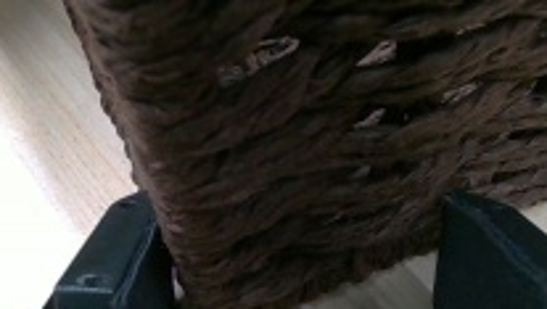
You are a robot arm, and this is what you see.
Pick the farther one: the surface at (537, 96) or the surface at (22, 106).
The surface at (22, 106).

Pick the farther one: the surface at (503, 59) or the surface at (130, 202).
The surface at (130, 202).

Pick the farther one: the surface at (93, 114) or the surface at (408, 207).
The surface at (93, 114).

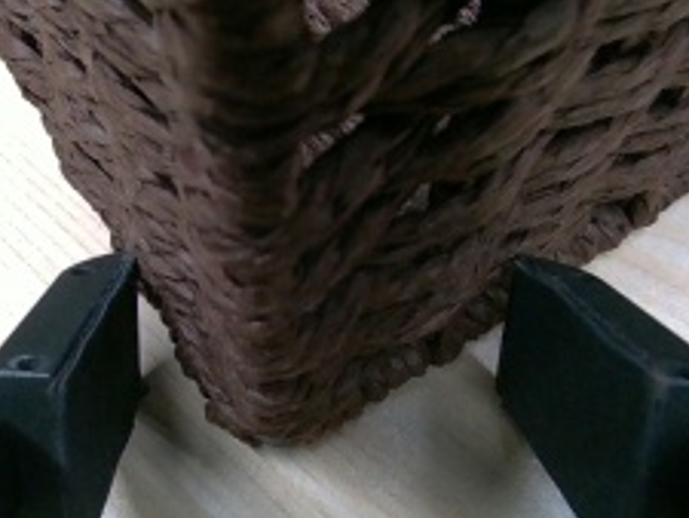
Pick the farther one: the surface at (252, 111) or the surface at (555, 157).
The surface at (555, 157).

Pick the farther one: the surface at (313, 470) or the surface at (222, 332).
The surface at (313, 470).

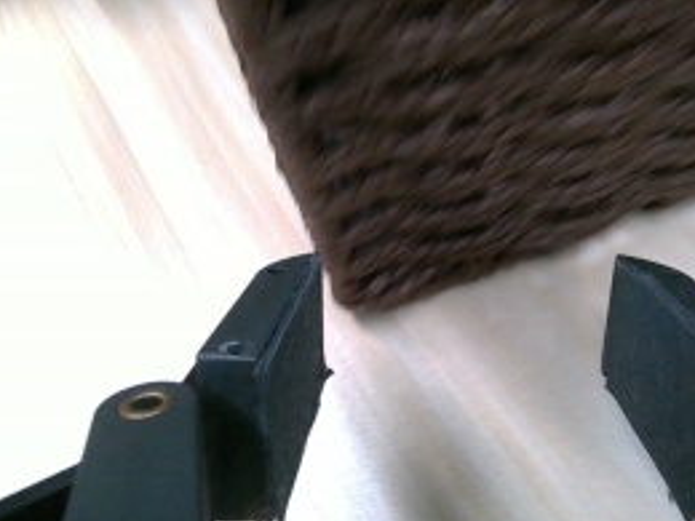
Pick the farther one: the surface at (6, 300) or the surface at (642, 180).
The surface at (6, 300).

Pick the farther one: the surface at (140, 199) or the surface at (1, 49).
The surface at (1, 49).

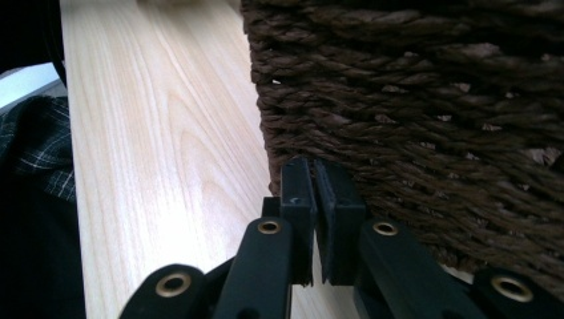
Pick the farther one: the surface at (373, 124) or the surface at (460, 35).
The surface at (373, 124).

